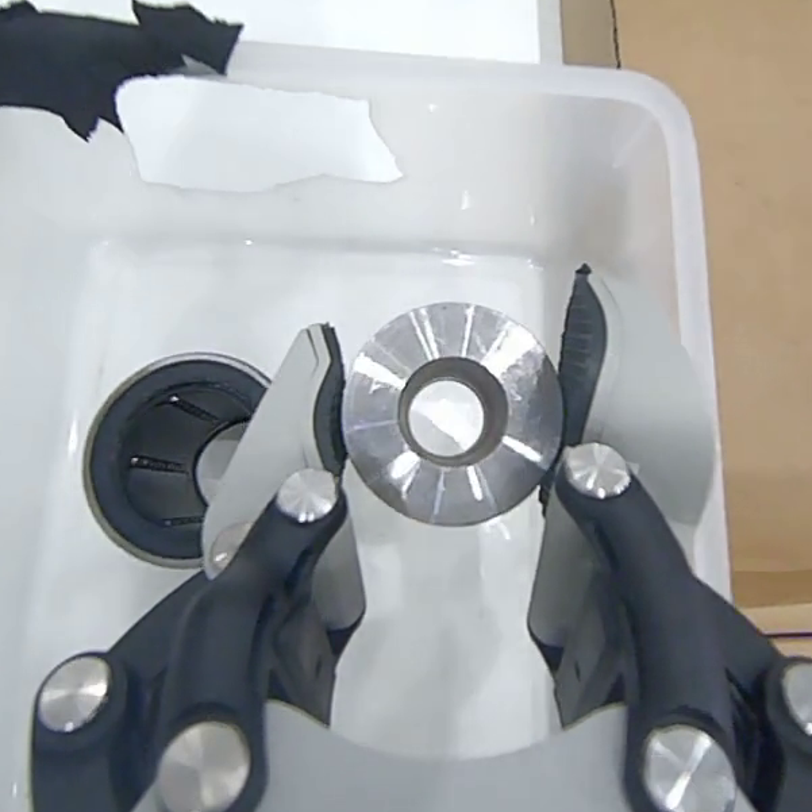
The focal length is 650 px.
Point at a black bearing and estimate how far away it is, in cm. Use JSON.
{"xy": [153, 468], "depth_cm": 16.6}
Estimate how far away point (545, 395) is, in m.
0.11
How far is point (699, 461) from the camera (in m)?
0.10
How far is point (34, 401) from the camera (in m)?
0.21
